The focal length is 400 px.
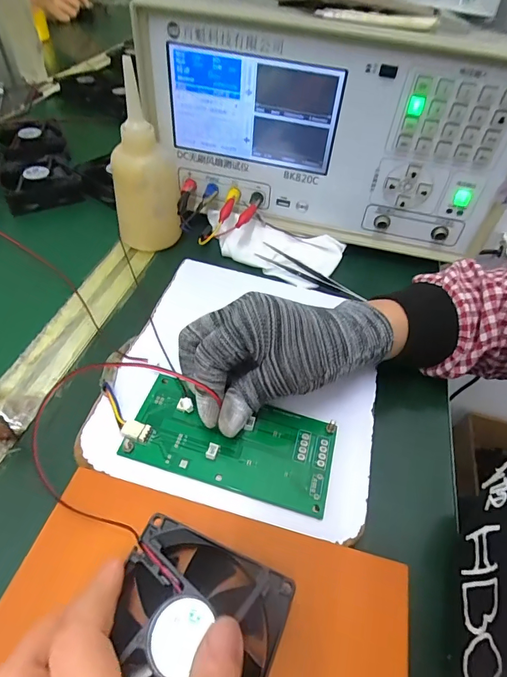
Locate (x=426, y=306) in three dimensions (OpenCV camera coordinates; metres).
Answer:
(0.141, -0.026, 0.321)

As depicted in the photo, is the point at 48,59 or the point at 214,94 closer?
the point at 214,94

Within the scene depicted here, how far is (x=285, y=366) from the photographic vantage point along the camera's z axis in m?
0.246

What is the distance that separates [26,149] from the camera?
0.508m

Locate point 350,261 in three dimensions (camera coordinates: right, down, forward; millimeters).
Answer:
(106, -84, 431)

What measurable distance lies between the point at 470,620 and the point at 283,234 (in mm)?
342

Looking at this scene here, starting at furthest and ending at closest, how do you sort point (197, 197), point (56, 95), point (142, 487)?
point (56, 95)
point (197, 197)
point (142, 487)

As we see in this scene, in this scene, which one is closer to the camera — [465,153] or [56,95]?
[465,153]

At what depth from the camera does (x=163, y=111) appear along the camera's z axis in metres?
0.379

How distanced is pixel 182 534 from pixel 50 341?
208 mm

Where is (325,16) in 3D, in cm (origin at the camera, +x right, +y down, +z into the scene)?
(5.7, -25.3, 30.6)

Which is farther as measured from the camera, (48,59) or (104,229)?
(48,59)

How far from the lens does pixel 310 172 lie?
388 millimetres

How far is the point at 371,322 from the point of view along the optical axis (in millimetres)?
270

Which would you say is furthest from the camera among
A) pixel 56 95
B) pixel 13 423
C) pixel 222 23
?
pixel 56 95

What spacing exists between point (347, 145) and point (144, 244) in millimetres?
234

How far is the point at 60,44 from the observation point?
103.9 centimetres

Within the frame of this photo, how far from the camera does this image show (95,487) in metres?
0.240

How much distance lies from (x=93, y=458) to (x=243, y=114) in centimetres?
31.9

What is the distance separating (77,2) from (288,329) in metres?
1.187

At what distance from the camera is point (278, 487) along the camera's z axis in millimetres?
252

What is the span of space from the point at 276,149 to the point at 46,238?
0.283 m

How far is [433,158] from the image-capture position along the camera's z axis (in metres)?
0.349
